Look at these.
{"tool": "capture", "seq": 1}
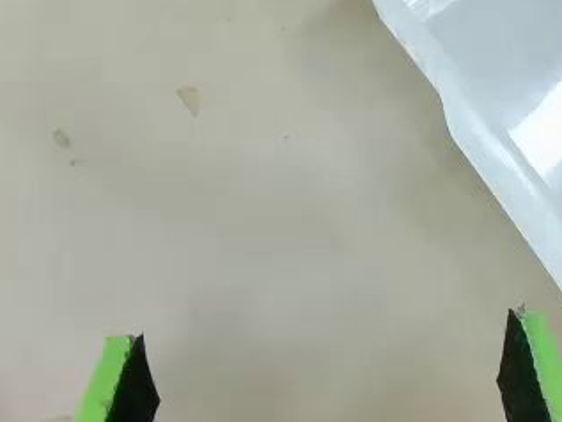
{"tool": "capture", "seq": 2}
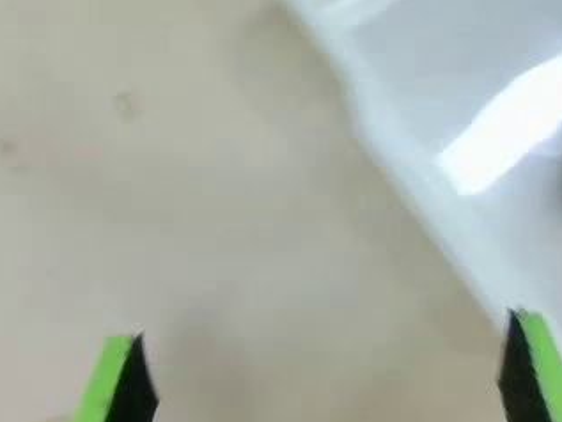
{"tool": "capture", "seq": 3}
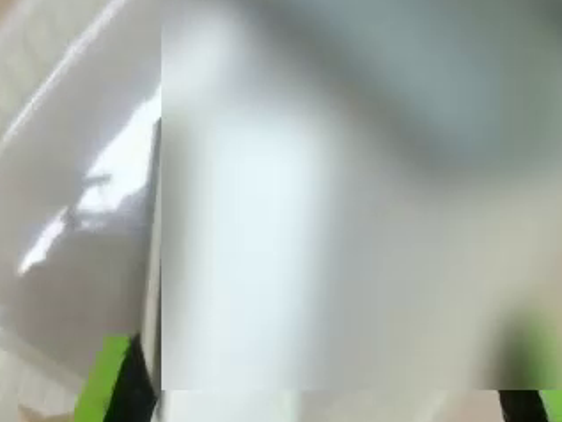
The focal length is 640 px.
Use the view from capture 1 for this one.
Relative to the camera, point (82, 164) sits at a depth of 265 mm.
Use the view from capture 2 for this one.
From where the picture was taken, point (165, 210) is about 257 mm away.
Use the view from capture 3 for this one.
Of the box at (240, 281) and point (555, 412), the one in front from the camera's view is point (555, 412).
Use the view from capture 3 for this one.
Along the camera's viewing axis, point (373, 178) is 302 mm out.
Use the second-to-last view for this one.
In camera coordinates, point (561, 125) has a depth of 236 mm.
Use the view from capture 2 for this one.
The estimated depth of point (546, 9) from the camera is 237 mm.
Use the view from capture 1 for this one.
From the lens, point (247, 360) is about 251 mm away.
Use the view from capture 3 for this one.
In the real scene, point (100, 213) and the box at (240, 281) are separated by 68 mm, point to point.
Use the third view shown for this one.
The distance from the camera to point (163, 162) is 273 mm.
